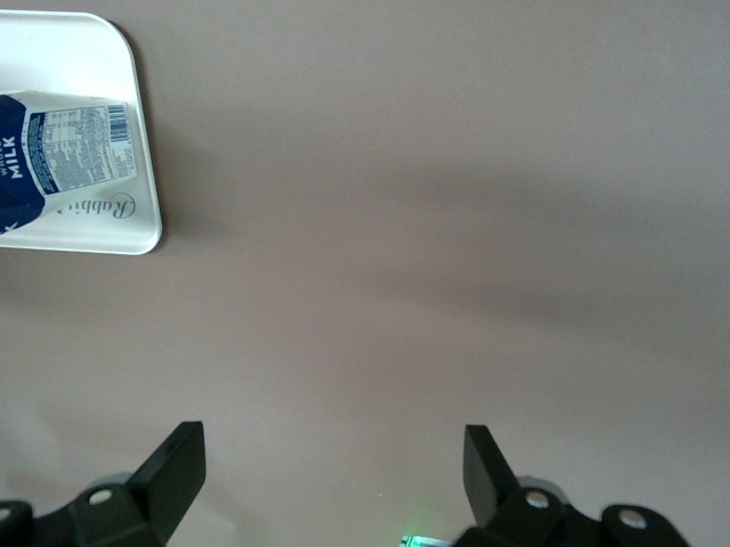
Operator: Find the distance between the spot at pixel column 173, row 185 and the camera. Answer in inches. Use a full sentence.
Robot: The spot at pixel column 173, row 185 sits 17.2 inches from the camera.
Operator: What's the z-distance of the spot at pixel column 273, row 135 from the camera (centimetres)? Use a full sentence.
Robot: The spot at pixel column 273, row 135 appears at a camera distance of 40.9 centimetres.
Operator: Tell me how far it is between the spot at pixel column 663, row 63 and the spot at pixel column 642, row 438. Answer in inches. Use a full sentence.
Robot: The distance from the spot at pixel column 663, row 63 to the spot at pixel column 642, row 438 is 16.3 inches.
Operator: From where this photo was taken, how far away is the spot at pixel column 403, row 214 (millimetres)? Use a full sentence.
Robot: The spot at pixel column 403, row 214 is at a depth of 432 millimetres.
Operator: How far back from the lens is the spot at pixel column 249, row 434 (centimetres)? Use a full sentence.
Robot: Seen from the camera, the spot at pixel column 249, row 434 lies at a depth of 57.2 centimetres.
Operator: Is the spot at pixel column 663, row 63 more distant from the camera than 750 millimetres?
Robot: Nope.
